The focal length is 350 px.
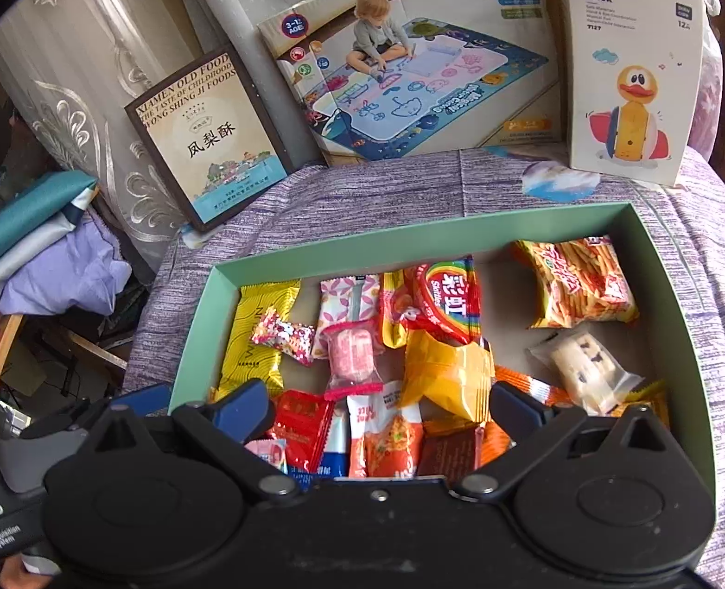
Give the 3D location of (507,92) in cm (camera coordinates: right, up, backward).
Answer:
(15.9, 22.7, -31.3)

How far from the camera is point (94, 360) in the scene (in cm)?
61.0

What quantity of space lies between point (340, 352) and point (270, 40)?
0.342 m

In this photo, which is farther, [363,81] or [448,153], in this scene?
[448,153]

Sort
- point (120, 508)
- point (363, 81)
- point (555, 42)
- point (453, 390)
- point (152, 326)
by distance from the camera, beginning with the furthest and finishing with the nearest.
point (152, 326) → point (363, 81) → point (555, 42) → point (453, 390) → point (120, 508)

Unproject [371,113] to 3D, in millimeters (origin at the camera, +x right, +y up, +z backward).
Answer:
(8, 215, -370)

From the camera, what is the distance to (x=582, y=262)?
217mm

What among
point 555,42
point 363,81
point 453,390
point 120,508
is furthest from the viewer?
point 363,81

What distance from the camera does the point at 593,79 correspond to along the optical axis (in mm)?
219

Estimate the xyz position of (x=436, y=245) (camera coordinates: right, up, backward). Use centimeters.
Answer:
(5.9, 3.9, -27.0)

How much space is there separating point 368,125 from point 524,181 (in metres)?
0.195

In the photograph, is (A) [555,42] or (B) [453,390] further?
(A) [555,42]

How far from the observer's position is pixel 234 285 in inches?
13.39

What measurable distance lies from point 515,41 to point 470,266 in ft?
0.824

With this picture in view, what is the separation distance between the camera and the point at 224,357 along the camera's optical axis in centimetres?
31.3

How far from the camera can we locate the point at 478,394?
197mm

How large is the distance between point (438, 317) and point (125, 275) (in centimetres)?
35.5

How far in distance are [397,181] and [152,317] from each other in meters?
0.348

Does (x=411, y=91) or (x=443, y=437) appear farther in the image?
(x=411, y=91)

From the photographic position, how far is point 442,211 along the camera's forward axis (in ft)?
1.103

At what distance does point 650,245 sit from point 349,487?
0.819 feet

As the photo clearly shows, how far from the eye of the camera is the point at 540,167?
32.6cm

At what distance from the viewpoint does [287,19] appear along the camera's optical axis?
27.9 cm
